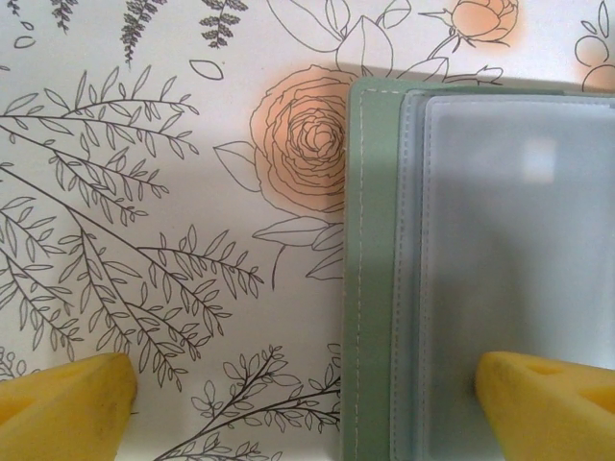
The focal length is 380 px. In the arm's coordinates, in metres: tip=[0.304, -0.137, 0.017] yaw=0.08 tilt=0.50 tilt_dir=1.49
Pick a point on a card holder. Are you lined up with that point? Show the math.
Card holder: pixel (375, 288)
Where the gripper would land: (316, 362)
Gap right in the picture: about 0.015 m
Gap up in the picture: about 0.020 m
Picture right, in the arm's axes = (cos(yaw), sin(yaw)) = (cos(0.08), sin(0.08)) = (0.997, 0.080)
Picture up, in the arm's axes = (-sin(yaw), cos(yaw)) = (-0.080, 0.997)
Move = gap right * picture right + gap up * picture up = 0.015 * (0.997, 0.080) + 0.020 * (-0.080, 0.997) = (0.013, 0.021) m
Target = tip + move = (0.304, -0.137) + (0.013, 0.021) = (0.317, -0.116) m
Length of the move = sqrt(0.013^2 + 0.021^2) = 0.025 m
Lined up (within 0.02 m)? 0.025 >= 0.02, so no
